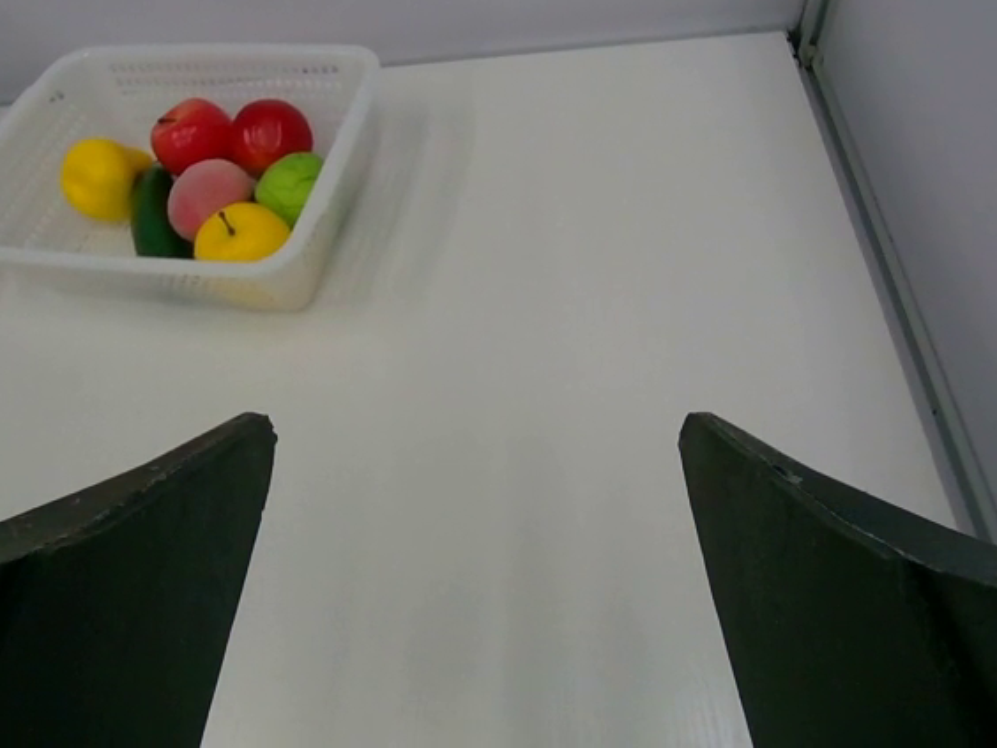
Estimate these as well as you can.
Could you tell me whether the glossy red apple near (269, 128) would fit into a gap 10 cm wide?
Yes.

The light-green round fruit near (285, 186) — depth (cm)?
I'd say 58.6 cm.

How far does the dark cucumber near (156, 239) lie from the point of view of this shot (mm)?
I'd estimate 601 mm.

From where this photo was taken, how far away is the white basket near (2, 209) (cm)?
61.6 cm or so.

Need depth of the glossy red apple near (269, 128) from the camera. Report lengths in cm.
Depth: 62.2 cm.

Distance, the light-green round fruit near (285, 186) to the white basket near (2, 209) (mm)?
About 267 mm, straight-line.

